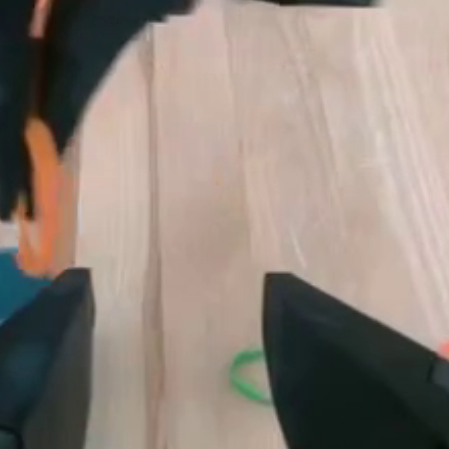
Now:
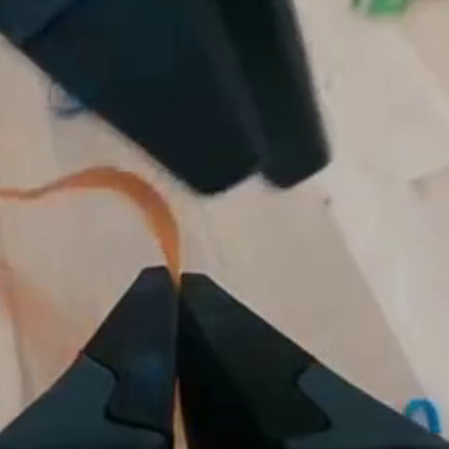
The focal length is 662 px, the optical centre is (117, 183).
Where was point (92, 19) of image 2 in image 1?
moved
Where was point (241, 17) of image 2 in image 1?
moved
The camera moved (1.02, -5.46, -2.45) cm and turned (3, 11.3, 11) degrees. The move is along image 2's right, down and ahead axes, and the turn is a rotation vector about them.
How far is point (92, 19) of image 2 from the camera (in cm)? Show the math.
Same point in image 1: it moved, so can't triangulate
Estimated depth ≈ 9.6 cm
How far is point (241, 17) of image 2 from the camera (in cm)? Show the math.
Same point in image 1: it moved, so can't triangulate
Estimated depth ≈ 11.8 cm
